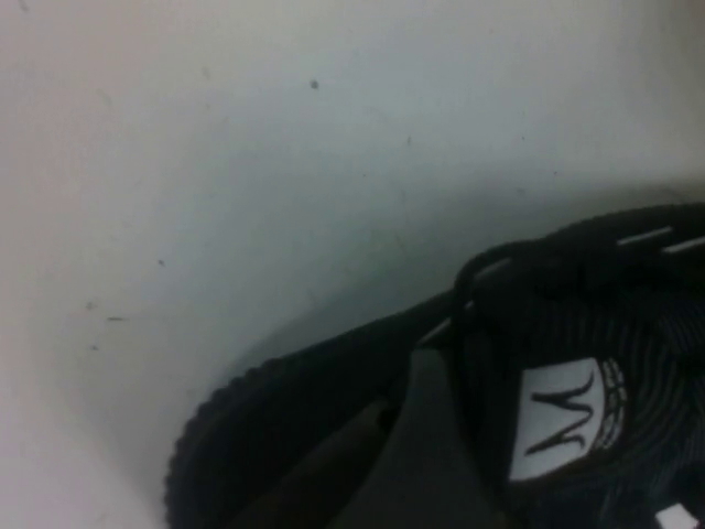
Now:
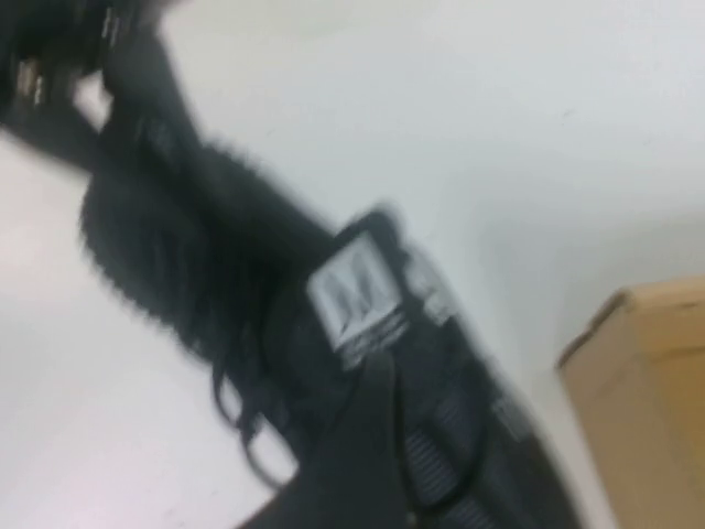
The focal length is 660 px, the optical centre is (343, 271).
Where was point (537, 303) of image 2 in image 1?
out of view
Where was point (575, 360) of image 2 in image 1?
out of view
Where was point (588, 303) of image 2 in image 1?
out of view
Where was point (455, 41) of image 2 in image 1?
out of view
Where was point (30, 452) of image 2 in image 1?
out of view
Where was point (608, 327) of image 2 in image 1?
out of view
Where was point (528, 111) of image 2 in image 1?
out of view
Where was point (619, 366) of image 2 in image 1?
out of view
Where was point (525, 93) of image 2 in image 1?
out of view
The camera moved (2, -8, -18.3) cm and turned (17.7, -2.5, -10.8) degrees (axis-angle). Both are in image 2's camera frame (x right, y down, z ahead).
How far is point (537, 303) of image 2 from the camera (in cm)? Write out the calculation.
In image 1: out of view, so can't triangulate
Depth ≈ 51.8 cm
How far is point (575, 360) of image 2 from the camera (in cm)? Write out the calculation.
In image 1: out of view, so can't triangulate
Depth ≈ 45.4 cm
